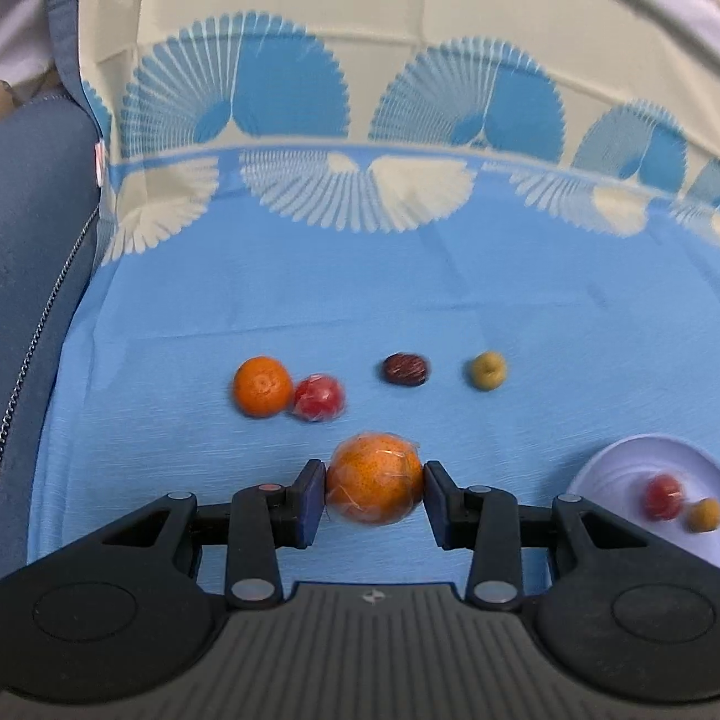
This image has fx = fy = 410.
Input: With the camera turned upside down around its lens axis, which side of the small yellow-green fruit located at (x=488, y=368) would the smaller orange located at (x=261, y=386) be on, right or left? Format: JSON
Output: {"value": "right"}
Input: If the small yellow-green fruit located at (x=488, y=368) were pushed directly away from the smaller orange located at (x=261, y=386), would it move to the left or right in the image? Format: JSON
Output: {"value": "right"}
